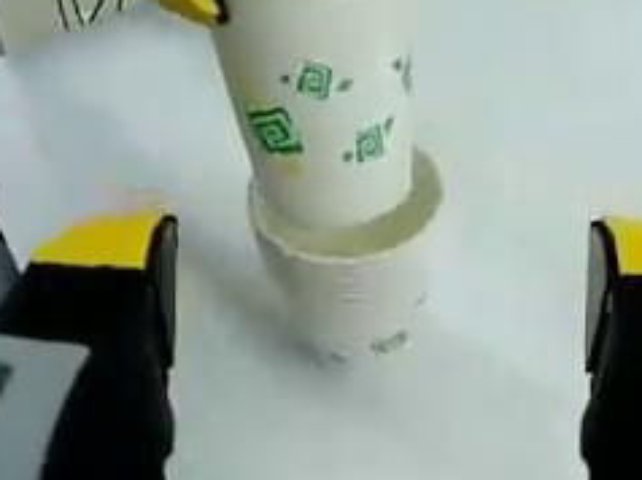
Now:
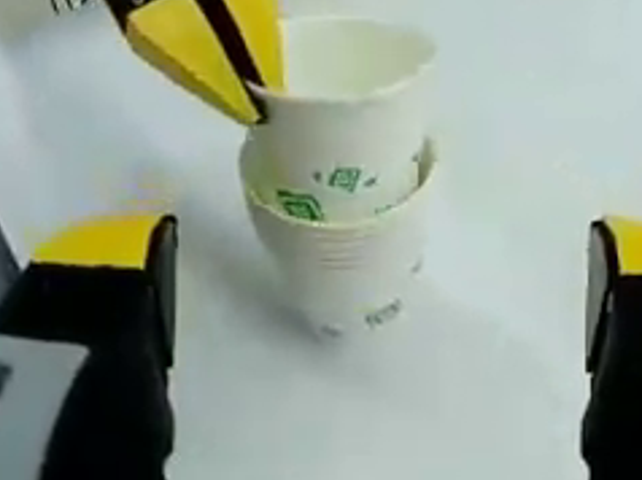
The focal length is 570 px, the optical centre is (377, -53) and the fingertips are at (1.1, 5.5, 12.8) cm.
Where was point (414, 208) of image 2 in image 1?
[420, 244]
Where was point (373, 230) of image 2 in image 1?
[379, 265]
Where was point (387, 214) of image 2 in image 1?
[393, 250]
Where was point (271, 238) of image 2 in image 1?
[278, 270]
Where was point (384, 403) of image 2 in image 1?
[388, 427]
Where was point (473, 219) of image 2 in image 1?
[479, 248]
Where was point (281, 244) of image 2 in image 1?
[289, 277]
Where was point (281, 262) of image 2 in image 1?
[289, 294]
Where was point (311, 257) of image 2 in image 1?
[319, 290]
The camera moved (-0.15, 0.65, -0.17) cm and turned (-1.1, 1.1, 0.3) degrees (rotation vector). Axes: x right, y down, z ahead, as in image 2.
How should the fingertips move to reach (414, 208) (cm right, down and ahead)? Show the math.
Match in image 1: (420, 244)
Lens distortion: too large to triangulate
Estimated depth ≈ 18.4 cm
Right of the camera ≈ 1.3 cm
Down from the camera ≈ 9.1 cm
From the fingertips = (right, down, depth) − fingertips = (1.3, 9.1, 18.4) − (1.1, 5.5, 12.8) = (0.2, 3.6, 5.6) cm
Between the fingers? no
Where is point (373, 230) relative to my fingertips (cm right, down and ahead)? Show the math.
Match in image 1: (379, 265)
Lens distortion: too large to triangulate
Estimated depth ≈ 17.6 cm
Right of the camera ≈ -0.1 cm
Down from the camera ≈ 9.6 cm
From the fingertips = (right, down, depth) − fingertips = (-0.1, 9.6, 17.6) − (1.1, 5.5, 12.8) = (-1.2, 4.1, 4.8) cm
Between the fingers? no
